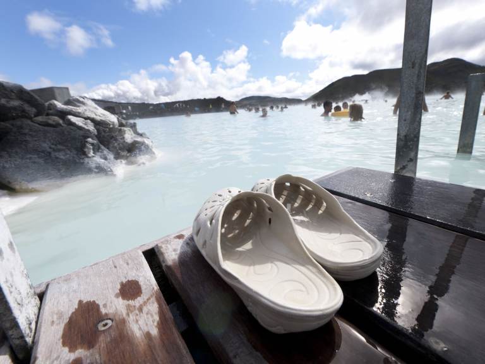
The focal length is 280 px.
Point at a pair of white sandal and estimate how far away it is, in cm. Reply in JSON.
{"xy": [285, 250], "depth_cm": 39.0}
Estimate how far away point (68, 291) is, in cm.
39.4
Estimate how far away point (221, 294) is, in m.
0.379
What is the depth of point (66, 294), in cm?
39.0
